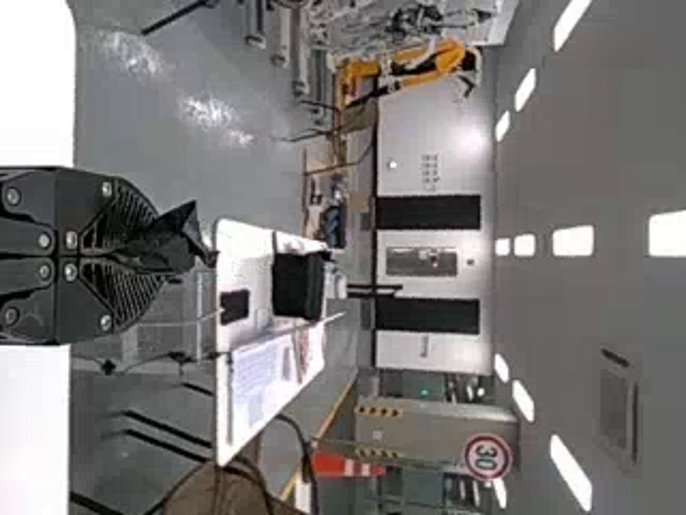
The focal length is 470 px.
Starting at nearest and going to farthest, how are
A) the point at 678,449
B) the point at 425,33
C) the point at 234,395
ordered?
the point at 234,395, the point at 678,449, the point at 425,33

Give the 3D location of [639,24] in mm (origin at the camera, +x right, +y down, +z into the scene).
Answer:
(2207, -1740, 3595)

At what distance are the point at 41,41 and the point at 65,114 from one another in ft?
0.258

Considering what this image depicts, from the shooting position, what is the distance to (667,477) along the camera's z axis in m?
3.138

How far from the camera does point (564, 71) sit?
5.400 meters

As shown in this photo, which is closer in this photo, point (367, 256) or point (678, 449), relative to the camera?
point (678, 449)

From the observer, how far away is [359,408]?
26.251 feet

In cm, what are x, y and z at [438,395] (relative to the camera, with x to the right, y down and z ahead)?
(188.8, 277.3, 944.1)

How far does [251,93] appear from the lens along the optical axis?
317.7 cm

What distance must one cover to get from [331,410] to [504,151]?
576.2 cm

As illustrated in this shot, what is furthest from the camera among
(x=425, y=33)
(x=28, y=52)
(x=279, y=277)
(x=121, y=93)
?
(x=425, y=33)

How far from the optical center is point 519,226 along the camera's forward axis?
25.010 feet

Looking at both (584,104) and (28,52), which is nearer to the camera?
(28,52)

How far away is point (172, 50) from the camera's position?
2165 millimetres

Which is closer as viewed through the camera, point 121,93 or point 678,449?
point 121,93

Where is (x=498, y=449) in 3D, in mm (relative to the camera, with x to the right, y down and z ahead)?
(1481, 1845, 4555)

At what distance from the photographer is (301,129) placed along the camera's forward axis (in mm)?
4483

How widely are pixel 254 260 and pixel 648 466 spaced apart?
347.4cm

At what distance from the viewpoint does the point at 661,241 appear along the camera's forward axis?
10.389ft

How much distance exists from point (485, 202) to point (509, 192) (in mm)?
1170

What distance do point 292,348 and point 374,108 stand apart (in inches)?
131.89

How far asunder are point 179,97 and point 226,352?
162.4cm

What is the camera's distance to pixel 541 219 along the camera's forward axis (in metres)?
6.386
